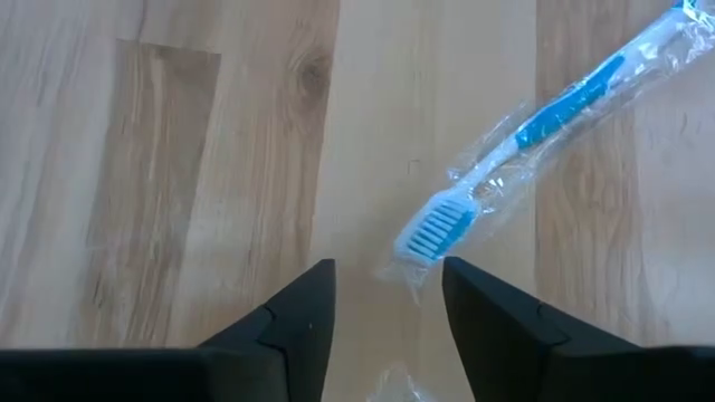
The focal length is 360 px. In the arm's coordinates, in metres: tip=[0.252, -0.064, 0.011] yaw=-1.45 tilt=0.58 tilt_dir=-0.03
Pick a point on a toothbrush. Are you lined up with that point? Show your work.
Toothbrush: at (436, 229)
Where the gripper would land: (380, 271)
Offset right in the image ≈ 0.020 m
Offset up in the image ≈ 0.015 m
Image right, in the arm's axes = (cos(yaw), sin(yaw)) = (cos(-1.45), sin(-1.45)) = (0.121, -0.993)
Image up, in the arm's axes = (-sin(yaw), cos(yaw)) = (0.993, 0.121)
Move = offset right × image right + offset up × image up = 0.020 × (0.121, -0.993) + 0.015 × (0.993, 0.121) = (0.017, -0.018) m
Target = tip + move = (0.252, -0.064) + (0.017, -0.018) = (0.269, -0.082) m
Length of the move = √(0.017² + (-0.018)²) = 0.025 m
Lined up (within 0.02 m)? 0.025 ≥ 0.02, so no
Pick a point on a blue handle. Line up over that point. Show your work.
Blue handle: at (556, 115)
Where the gripper would land: (380, 271)
Offset right in the image ≈ 0.075 m
Offset up in the image ≈ 0.063 m
Image right, in the arm's axes = (cos(yaw), sin(yaw)) = (cos(-1.45), sin(-1.45)) = (0.121, -0.993)
Image up, in the arm's axes = (-sin(yaw), cos(yaw)) = (0.993, 0.121)
Move = offset right × image right + offset up × image up = 0.075 × (0.121, -0.993) + 0.063 × (0.993, 0.121) = (0.072, -0.067) m
Target = tip + move = (0.252, -0.064) + (0.072, -0.067) = (0.324, -0.131) m
Length of the move = √(0.072² + (-0.067)²) = 0.098 m
Lined up to begin with (within 0.02 m)? 0.098 ≥ 0.02, so no
